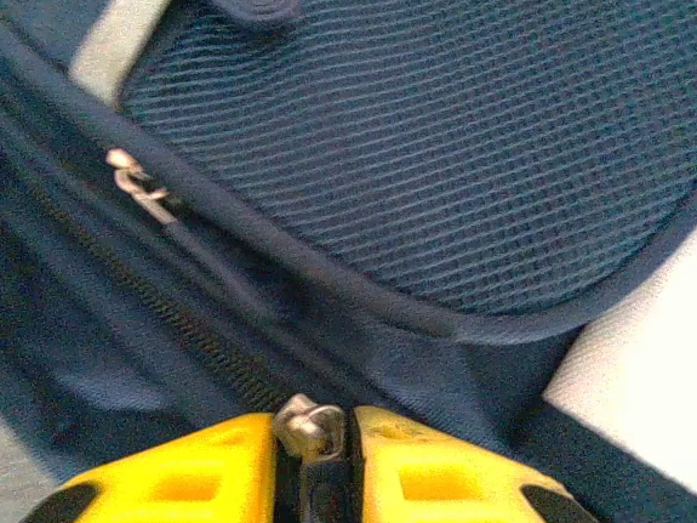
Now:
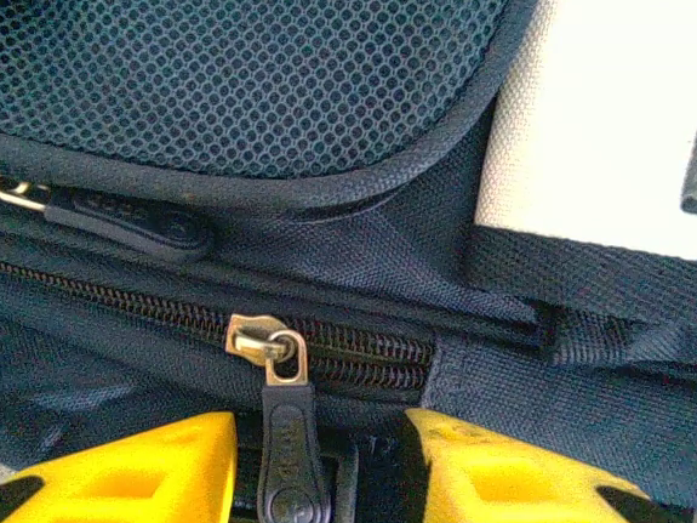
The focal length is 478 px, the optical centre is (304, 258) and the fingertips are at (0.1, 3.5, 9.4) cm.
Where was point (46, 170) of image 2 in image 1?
[192, 197]
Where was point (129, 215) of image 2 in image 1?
[235, 258]
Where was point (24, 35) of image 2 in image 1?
[223, 75]
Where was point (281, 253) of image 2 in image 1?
[353, 344]
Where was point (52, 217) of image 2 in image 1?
[171, 233]
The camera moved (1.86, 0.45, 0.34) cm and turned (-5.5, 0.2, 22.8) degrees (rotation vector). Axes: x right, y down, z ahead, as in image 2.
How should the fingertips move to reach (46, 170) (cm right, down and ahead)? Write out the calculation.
In image 1: (192, 197)
Lens distortion: small
With the camera's turn undone = (192, 197) rotated by (5.5, -0.2, -22.8) degrees = (165, 200)
Disparity in x = 165 - 46 = 119 px
Pixels from centre = 165 - 304 = -139 px
Depth = (focal length * move right - pixels from centre * move ahead) / disparity = (478 * 1.86 - (-139) * 0.34) / 119 = (889.08 - (-47.26)) / 119 = 936.34 / 119 = 7.9 cm
Right of the camera = (x - centre x) * depth / focal length = (46 - 304) * 7.9 / 478 = -4.3 cm
Down from the camera = (y - centre y) * depth / focal length = (170 - 258) * 7.9 / 478 = -1.5 cm
From the fingertips = (right, down, depth) - fingertips = (-4.3, -1.5, 7.9) - (0.1, 3.5, 9.4) = (-4.4, -5.0, -1.5) cm
Between the fingers? no
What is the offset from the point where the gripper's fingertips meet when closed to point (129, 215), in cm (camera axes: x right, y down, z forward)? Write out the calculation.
In image 1: (235, 258)
Lens distortion: small
With the camera's turn undone = (235, 258) rotated by (5.5, -0.2, -22.8) degrees = (230, 240)
Disparity in x = 230 - 129 = 101 px
Pixels from centre = 230 - 304 = -74 px
Depth = (focal length * move right - pixels from centre * move ahead) / disparity = (478 * 1.86 - (-74) * 0.34) / 101 = (889.08 - (-25.16)) / 101 = 914.24 / 101 = 9.1 cm
Right of the camera = (x - centre x) * depth / focal length = (129 - 304) * 9.1 / 478 = -3.3 cm
Down from the camera = (y - centre y) * depth / focal length = (215 - 258) * 9.1 / 478 = -0.8 cm
From the fingertips = (right, down, depth) - fingertips = (-3.3, -0.8, 9.1) - (0.1, 3.5, 9.4) = (-3.4, -4.3, -0.3) cm
Between the fingers? no
